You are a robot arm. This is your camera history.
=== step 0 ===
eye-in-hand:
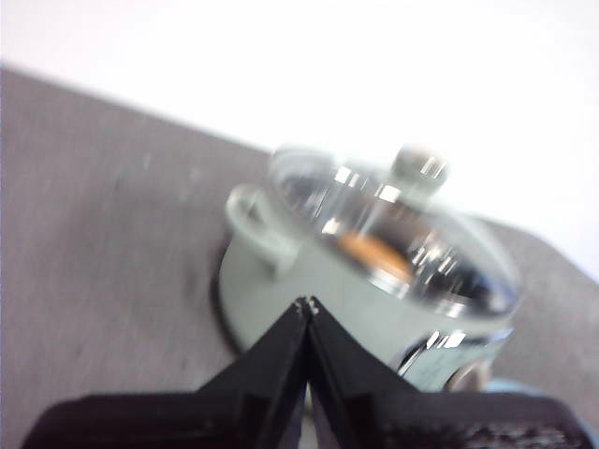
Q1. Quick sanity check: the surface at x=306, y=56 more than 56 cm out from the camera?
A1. Yes

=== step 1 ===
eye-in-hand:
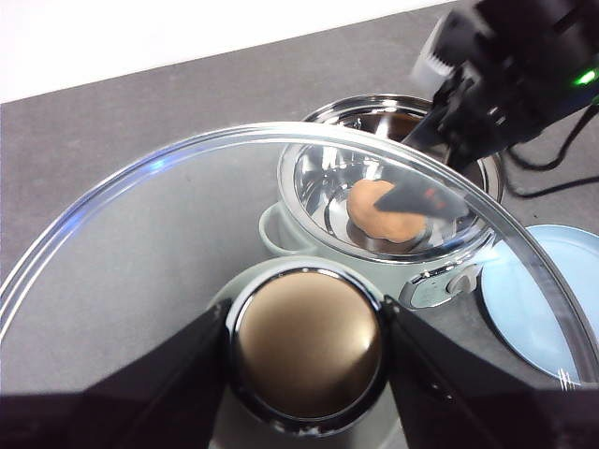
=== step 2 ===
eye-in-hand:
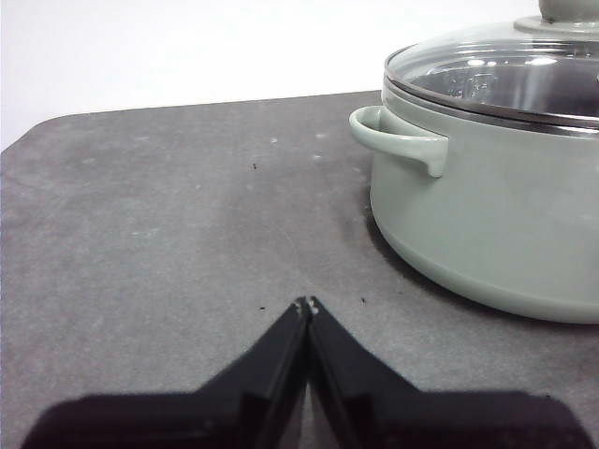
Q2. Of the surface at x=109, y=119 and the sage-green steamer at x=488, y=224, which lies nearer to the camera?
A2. The sage-green steamer at x=488, y=224

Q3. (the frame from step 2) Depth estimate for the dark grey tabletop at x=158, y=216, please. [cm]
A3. About 42.2 cm

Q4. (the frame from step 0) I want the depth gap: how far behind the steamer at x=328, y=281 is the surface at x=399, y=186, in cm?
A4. About 7.0 cm

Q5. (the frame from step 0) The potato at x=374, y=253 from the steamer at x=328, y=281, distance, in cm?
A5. About 9.5 cm

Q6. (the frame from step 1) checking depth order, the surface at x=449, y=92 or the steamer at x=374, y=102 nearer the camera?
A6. The surface at x=449, y=92

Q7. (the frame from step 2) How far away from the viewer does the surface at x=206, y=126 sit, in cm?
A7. About 65.1 cm

